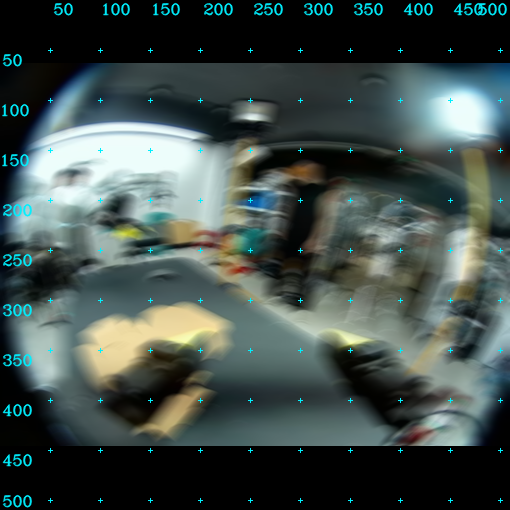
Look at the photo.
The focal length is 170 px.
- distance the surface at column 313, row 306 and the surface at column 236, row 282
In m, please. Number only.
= 1.13
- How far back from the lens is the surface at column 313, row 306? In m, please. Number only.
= 2.11
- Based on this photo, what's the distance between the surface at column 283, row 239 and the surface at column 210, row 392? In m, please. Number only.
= 1.58
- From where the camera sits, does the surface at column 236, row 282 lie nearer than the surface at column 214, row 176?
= Yes.
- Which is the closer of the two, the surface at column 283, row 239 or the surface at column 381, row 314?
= surface at column 283, row 239
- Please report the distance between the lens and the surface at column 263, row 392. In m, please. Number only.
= 0.28
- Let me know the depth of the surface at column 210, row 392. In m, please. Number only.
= 0.25
